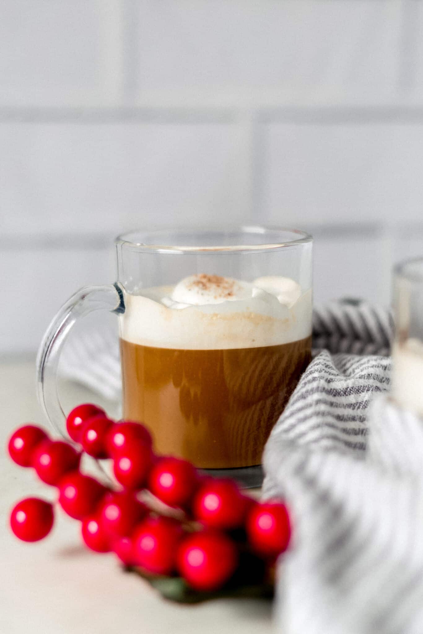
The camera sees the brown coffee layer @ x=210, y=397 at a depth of 45.2cm.
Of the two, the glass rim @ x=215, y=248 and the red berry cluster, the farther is the glass rim.
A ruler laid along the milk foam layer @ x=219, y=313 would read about 8.1cm.
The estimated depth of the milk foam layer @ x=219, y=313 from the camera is 44.8cm.
